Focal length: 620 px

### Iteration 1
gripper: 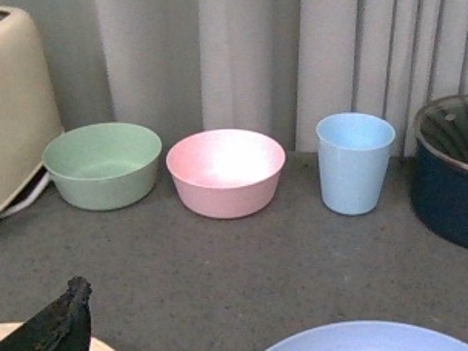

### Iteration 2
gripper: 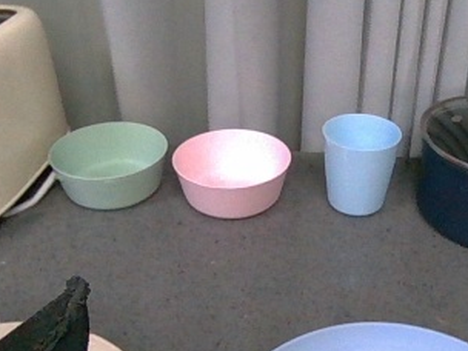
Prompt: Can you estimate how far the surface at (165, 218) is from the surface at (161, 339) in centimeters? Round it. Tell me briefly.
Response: I get 16 centimetres.

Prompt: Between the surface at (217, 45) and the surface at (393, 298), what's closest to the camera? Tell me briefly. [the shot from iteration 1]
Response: The surface at (393, 298) is closer.

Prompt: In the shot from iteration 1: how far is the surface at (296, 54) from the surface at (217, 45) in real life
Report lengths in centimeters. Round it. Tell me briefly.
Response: About 10 centimetres, straight-line.

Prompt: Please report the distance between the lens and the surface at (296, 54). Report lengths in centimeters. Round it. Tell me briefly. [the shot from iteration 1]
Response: I'd say 69 centimetres.

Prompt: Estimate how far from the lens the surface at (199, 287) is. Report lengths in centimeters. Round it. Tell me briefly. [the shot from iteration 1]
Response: The surface at (199, 287) sits about 52 centimetres away.

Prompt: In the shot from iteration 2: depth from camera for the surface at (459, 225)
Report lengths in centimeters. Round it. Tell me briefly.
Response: Estimated at 54 centimetres.

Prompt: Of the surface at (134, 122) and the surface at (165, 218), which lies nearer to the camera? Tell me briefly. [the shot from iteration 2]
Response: It's the surface at (165, 218).

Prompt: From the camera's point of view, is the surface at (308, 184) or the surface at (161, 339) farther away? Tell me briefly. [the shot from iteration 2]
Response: It would be the surface at (308, 184).

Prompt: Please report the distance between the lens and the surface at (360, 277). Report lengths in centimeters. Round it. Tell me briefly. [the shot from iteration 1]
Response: 52 centimetres.

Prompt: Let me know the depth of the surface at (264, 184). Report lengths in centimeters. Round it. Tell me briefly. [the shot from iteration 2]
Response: Estimated at 58 centimetres.

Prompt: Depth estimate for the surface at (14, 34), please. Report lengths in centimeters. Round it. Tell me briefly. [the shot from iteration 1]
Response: That's 61 centimetres.

